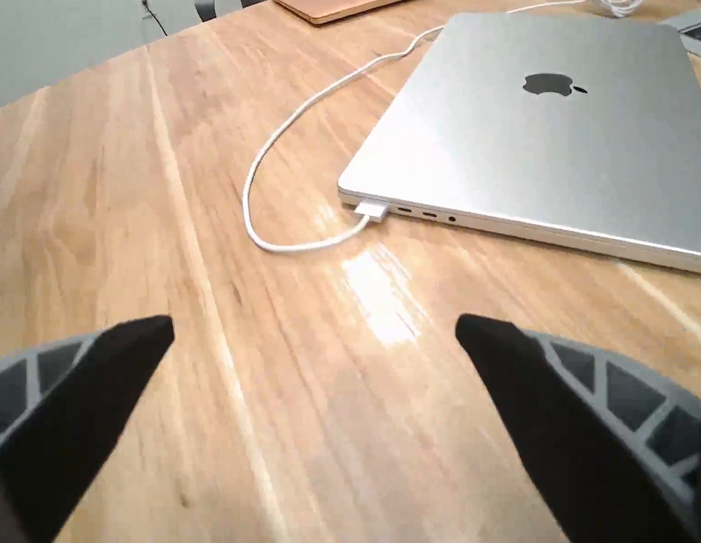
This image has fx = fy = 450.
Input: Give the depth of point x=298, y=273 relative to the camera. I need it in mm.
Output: ~249 millimetres.
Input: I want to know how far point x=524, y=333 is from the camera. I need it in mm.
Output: ~99 millimetres.
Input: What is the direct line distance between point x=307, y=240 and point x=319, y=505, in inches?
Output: ~5.6 inches.
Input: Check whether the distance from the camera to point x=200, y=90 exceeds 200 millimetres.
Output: Yep.
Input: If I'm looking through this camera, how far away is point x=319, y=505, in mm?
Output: ~171 millimetres.
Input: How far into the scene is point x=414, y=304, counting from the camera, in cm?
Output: ~22.5 centimetres.
